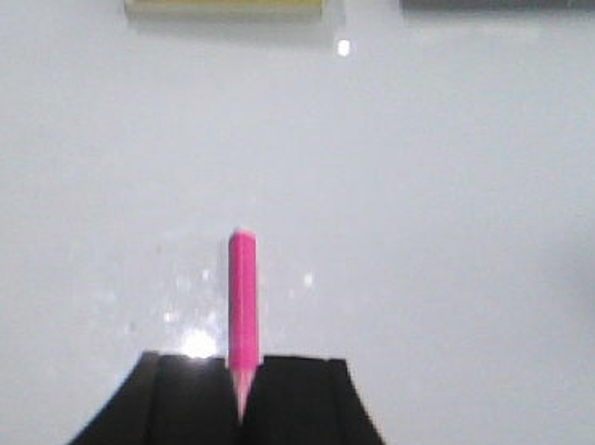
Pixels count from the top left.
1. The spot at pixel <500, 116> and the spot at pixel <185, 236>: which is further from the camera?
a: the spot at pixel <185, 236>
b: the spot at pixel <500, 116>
b
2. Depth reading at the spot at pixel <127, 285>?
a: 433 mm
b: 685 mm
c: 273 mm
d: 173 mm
a
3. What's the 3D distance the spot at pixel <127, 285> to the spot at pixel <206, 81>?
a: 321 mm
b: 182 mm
b
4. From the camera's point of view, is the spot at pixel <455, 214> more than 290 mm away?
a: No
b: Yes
b
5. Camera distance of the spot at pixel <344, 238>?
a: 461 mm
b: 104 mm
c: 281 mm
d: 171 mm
a
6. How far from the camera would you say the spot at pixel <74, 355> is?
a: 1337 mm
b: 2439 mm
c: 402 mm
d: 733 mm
c
